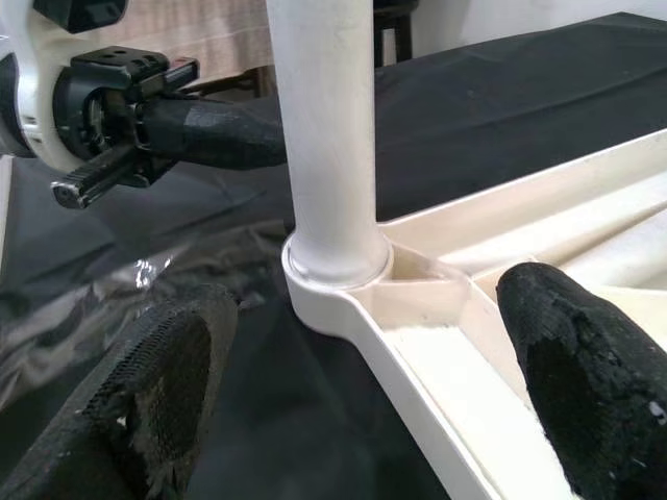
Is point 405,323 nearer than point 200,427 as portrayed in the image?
No

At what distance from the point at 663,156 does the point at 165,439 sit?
37.2cm

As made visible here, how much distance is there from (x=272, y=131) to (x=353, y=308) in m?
0.10

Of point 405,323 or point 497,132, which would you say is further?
point 497,132

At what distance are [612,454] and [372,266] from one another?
17.6cm

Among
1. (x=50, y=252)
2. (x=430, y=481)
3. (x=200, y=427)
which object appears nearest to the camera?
(x=200, y=427)

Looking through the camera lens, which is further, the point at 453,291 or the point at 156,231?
the point at 156,231

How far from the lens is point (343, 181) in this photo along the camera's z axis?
204 millimetres

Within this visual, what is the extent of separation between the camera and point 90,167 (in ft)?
0.62

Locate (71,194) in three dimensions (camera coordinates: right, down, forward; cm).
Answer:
(-11.1, -2.1, 17.6)

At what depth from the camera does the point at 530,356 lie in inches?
3.24

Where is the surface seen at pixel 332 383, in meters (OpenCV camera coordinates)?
(-0.001, 0.074, 0.225)

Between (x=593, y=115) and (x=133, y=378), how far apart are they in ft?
1.70

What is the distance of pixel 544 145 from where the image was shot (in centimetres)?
40.6

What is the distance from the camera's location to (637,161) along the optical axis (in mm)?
298

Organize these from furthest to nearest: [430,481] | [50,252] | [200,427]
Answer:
[50,252] > [430,481] > [200,427]

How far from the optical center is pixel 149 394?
0.07 metres

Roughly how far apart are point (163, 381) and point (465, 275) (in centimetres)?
19.2

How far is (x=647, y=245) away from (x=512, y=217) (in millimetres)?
79

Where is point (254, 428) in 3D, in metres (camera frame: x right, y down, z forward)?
(-0.040, 0.092, 0.211)

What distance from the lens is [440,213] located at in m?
0.26

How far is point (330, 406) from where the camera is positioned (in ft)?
0.71

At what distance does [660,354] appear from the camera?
0.06 metres
